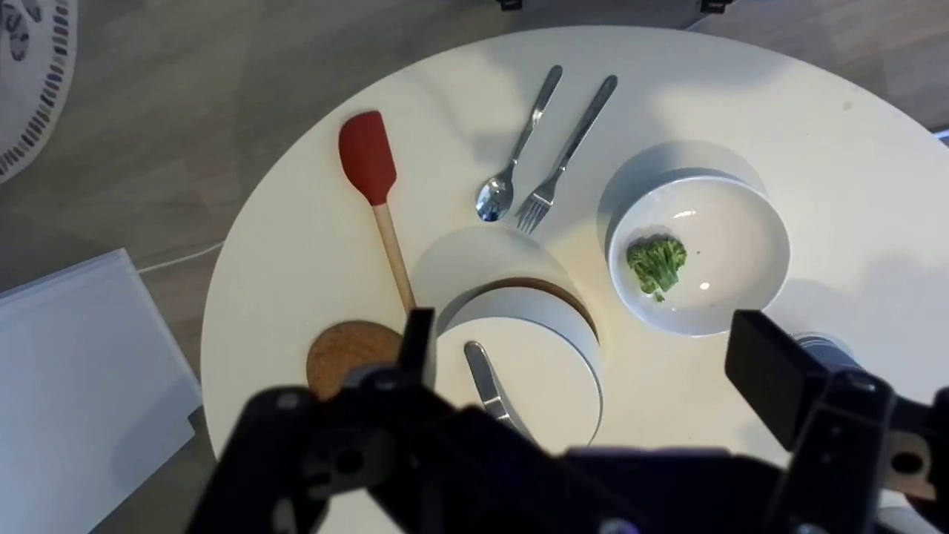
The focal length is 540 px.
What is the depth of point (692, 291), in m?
0.62
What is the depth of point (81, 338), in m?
1.47
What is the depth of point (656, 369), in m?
0.68
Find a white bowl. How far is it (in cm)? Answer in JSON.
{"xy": [733, 288], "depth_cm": 60.8}
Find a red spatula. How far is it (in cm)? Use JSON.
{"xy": [368, 156], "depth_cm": 62.3}
